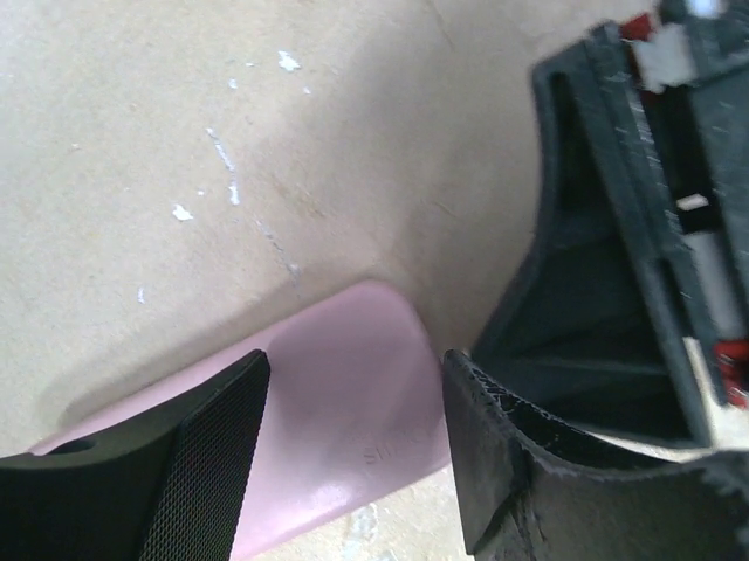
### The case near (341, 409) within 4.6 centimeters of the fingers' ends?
yes

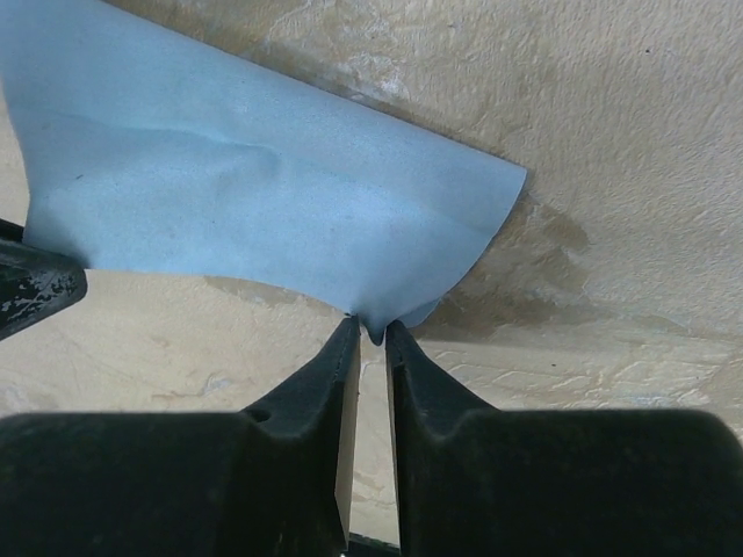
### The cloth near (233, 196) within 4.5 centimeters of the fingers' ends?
no

